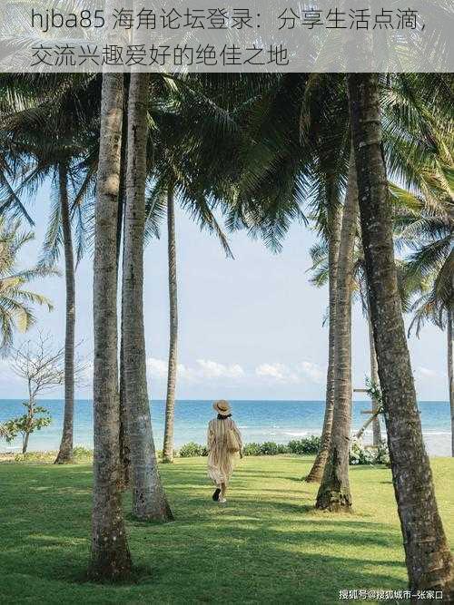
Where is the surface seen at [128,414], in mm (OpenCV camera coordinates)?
(-1320, 1509, 9148)

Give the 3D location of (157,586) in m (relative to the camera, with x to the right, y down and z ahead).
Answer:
(-0.62, 2.55, 6.12)

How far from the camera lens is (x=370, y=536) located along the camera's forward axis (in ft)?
28.2

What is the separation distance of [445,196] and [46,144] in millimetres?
13964

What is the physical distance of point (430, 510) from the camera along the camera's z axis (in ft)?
16.9

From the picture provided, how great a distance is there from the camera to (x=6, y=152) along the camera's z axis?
1897 cm

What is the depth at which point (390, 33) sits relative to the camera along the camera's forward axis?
32.6ft

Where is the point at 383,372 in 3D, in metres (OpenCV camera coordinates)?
(1.23, 0.55, 5.38)

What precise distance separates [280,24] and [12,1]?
6.44 meters

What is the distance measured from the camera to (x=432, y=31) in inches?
336

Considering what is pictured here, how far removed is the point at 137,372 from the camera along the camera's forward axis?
9.20 m

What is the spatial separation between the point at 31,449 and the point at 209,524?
5093 cm

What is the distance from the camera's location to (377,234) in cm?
548

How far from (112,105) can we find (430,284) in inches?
1122

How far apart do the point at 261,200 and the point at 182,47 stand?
16.1ft

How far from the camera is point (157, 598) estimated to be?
5.79 meters

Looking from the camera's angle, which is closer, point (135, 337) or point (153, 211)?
point (135, 337)

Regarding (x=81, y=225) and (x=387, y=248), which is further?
(x=81, y=225)

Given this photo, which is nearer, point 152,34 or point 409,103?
point 152,34

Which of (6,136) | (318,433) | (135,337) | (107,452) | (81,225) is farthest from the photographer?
(318,433)

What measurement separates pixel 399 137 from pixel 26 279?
909 inches

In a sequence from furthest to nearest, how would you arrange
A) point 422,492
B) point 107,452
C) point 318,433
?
point 318,433
point 107,452
point 422,492

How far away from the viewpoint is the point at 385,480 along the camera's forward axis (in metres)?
15.0
